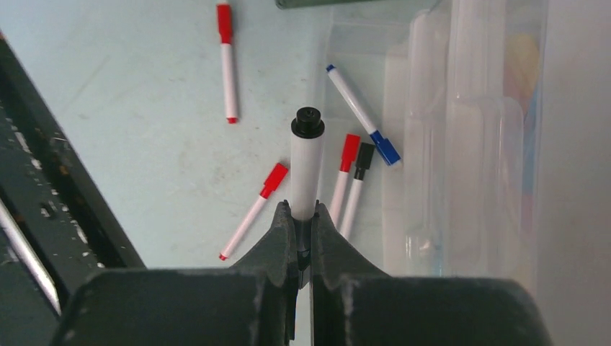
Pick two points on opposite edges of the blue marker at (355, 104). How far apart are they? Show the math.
Physical size ≈ 10.6 cm
Endpoints: (328, 65), (395, 163)
Size in pixels = √((395 - 328)² + (163 - 65)²) = 119 px
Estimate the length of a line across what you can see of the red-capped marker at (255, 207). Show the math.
Physical size ≈ 10.5 cm
Endpoints: (221, 259), (283, 166)
Size in pixels = √((283 - 221)² + (259 - 166)²) = 112 px
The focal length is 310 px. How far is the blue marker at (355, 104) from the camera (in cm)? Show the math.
Distance from the camera = focal length · physical size / size in pixels = 310 · 10.6 / 119 = 27.6 cm
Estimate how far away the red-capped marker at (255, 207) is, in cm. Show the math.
Distance from the camera = focal length · physical size / size in pixels = 310 · 10.5 / 112 = 29.1 cm
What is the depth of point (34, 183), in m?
0.287
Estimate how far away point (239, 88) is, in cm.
29.1
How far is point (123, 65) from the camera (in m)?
0.286
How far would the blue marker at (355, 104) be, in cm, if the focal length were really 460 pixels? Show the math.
Distance from the camera = focal length · physical size / size in pixels = 460 · 10.6 / 119 = 41.0 cm
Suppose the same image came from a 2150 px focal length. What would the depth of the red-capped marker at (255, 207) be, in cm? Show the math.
Distance from the camera = focal length · physical size / size in pixels = 2150 · 10.5 / 112 = 201.6 cm
